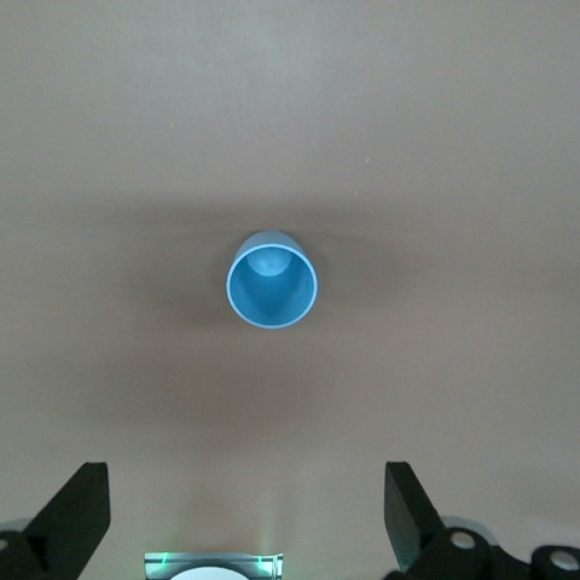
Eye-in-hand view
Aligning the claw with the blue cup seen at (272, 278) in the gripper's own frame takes 4 millimeters right and 50 millimeters up.
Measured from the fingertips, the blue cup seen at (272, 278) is 353 millimeters away.
